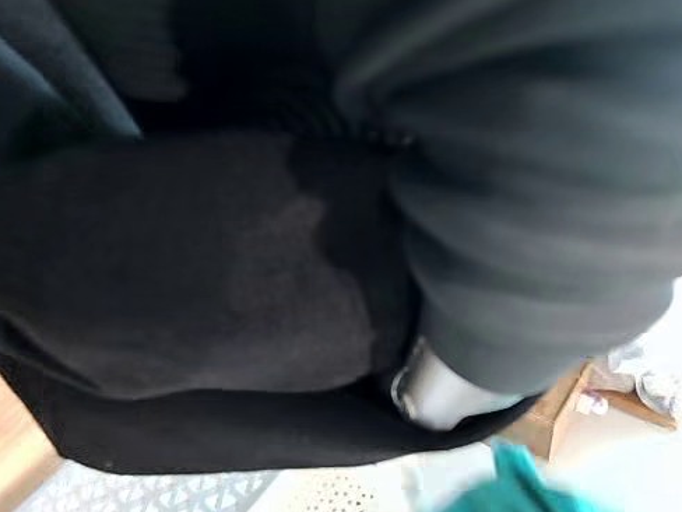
Point x=661, y=235 — depth?
A) 14cm B) 65cm C) 7cm D) 30cm
C)

How far from point x=499, y=350 is point x=396, y=185?
A) 4cm B) 7cm C) 1cm D) 2cm
A)

need distance point x=579, y=279 to point x=123, y=7
A) 10cm B) 17cm C) 6cm
A)

